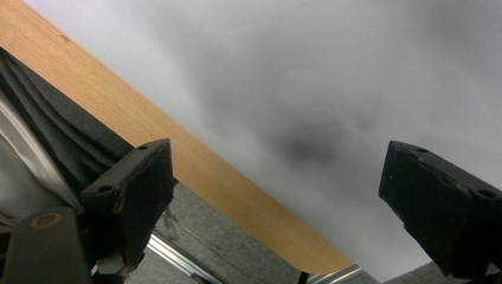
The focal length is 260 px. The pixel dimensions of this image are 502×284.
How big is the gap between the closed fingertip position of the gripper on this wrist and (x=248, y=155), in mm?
29

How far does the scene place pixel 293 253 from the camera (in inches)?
7.24

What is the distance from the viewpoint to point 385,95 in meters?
0.116

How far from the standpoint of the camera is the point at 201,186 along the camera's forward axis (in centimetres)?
16.3

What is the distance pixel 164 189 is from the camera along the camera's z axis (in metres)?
0.085

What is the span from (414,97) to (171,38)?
0.113 m

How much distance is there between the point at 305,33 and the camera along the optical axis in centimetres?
11.0

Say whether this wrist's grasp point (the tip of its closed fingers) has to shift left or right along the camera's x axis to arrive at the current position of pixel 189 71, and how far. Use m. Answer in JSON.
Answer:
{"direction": "left", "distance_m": 0.039}

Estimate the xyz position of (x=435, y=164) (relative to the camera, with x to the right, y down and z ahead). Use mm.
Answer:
(52, 7, 71)

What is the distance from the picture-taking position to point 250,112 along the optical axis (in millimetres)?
129

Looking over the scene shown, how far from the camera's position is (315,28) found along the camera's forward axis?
0.108m

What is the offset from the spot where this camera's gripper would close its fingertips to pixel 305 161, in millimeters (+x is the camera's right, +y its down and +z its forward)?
(21, 4, 24)

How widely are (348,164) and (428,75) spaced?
5.3cm

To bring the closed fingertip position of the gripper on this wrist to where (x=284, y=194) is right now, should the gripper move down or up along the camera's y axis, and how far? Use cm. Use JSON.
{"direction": "down", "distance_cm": 2.4}

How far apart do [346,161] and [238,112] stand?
6.1cm

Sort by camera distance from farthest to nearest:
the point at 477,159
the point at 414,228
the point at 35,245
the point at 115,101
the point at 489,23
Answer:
the point at 115,101 > the point at 477,159 > the point at 489,23 > the point at 414,228 > the point at 35,245

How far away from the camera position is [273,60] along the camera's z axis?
0.383 feet

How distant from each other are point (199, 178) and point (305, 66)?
0.091 m

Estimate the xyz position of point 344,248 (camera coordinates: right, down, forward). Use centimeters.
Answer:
(5.8, 6.7, 15.9)

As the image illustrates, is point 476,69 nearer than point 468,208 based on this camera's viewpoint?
No

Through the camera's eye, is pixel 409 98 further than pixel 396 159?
Yes

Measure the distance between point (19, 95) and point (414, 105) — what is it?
0.261 meters

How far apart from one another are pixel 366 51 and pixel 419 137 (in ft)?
0.164

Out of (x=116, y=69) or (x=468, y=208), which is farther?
(x=116, y=69)

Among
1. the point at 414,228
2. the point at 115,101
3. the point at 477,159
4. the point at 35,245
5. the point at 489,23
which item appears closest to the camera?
the point at 35,245

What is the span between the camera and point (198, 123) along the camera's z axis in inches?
5.34

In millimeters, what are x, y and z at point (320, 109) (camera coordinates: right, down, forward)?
(33, -15, 123)
